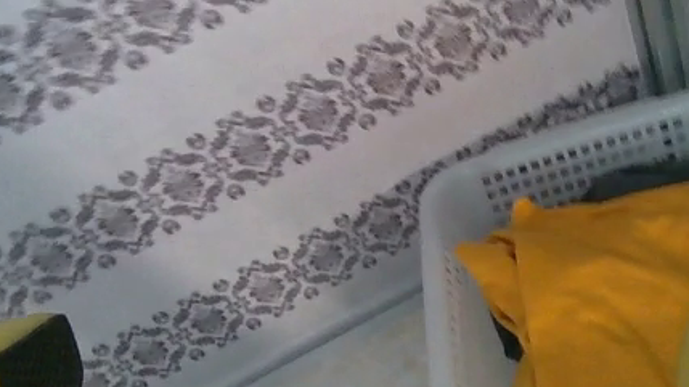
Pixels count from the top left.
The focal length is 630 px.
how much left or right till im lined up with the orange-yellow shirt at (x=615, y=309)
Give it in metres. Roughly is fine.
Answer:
Right by 0.15m
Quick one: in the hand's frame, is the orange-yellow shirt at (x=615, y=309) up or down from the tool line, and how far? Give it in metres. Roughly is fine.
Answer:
Down by 0.21m
